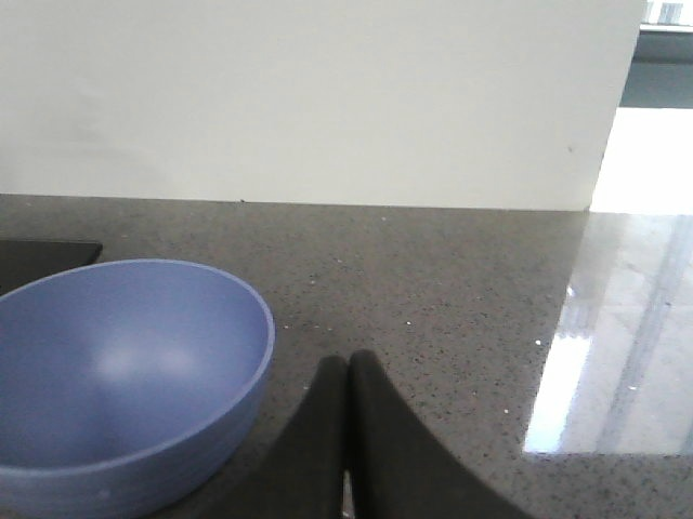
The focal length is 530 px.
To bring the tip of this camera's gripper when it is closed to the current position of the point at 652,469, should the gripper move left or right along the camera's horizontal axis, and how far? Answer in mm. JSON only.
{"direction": "right", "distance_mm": 162}

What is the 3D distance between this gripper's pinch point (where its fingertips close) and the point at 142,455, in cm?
11.3

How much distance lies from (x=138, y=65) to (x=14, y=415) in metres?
0.331

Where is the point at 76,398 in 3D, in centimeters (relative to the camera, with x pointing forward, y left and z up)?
(29.4, 15.1, -8.3)

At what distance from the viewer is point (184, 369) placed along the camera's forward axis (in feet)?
1.035

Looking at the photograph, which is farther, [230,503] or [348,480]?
[348,480]

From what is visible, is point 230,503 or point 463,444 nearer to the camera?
point 230,503

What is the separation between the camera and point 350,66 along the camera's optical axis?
492 millimetres

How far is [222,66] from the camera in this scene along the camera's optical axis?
1.601 feet

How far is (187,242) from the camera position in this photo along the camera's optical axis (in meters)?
0.478

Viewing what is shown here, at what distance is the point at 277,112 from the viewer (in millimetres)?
511

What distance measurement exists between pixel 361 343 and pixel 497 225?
0.235 metres

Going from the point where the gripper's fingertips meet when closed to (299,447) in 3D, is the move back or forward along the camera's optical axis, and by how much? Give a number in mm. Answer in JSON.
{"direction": "back", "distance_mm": 40}

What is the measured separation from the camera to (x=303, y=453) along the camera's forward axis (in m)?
0.076

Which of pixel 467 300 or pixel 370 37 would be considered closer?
pixel 467 300

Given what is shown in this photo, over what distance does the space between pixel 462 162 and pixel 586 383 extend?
26.8 cm

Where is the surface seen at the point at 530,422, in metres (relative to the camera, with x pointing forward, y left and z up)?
(0.313, -0.105, -0.102)

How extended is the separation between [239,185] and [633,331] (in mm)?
380

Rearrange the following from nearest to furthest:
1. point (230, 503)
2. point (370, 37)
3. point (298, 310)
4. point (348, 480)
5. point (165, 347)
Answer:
point (230, 503) < point (348, 480) < point (165, 347) < point (298, 310) < point (370, 37)

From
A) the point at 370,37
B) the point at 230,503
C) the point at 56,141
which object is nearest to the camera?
the point at 230,503

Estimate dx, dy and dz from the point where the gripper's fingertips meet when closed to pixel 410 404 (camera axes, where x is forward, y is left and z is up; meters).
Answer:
(0.203, -0.036, -0.063)

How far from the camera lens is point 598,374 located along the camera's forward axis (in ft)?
1.155

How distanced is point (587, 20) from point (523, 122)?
10.2 centimetres

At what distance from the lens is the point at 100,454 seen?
0.893 feet

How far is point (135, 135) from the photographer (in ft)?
1.701

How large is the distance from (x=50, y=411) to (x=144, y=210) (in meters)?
0.278

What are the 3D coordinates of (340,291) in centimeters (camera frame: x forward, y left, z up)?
(42.3, 0.8, -3.4)
